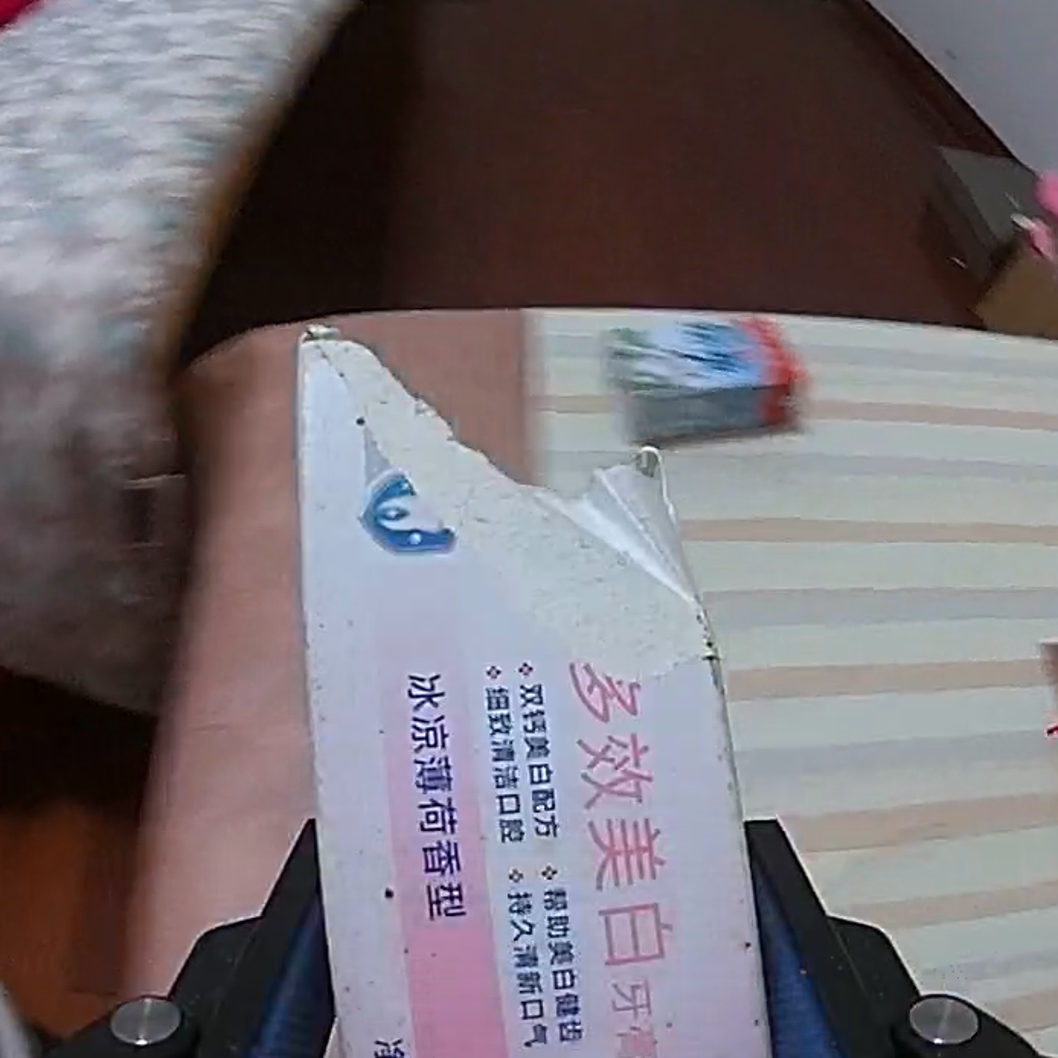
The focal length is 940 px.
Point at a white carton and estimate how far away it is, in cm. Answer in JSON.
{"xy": [535, 886], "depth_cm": 9.9}
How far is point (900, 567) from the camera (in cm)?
41.6
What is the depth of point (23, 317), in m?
0.478
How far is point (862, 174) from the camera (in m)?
1.547
